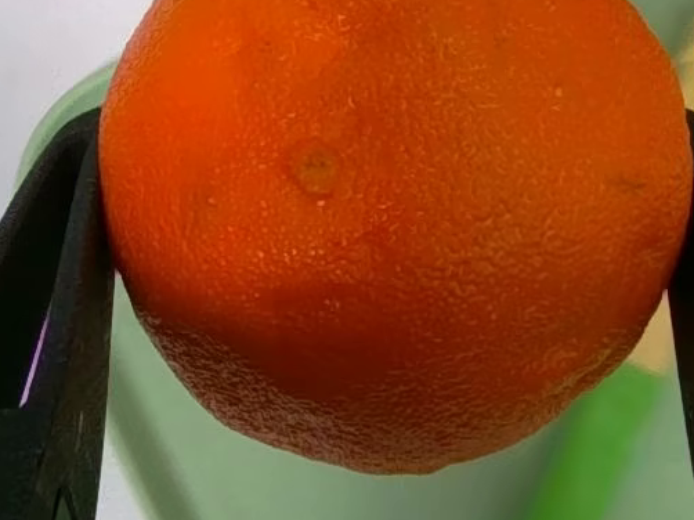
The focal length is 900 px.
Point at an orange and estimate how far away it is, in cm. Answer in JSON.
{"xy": [396, 162], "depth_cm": 8.2}
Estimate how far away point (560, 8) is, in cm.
9.1
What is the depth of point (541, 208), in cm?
8.2
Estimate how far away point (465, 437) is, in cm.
9.3
